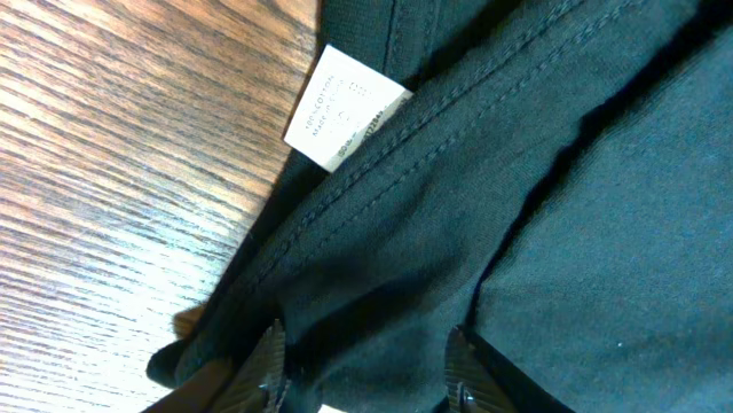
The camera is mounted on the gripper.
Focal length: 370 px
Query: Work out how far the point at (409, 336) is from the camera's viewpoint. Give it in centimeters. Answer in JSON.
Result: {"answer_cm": 11.7}
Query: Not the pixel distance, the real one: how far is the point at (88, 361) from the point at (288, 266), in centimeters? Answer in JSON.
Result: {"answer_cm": 6.7}
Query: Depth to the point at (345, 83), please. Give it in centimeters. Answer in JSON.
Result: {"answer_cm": 9.1}
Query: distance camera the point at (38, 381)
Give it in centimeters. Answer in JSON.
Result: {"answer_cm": 10.8}
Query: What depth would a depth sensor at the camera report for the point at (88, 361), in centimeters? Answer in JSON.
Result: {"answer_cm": 10.8}
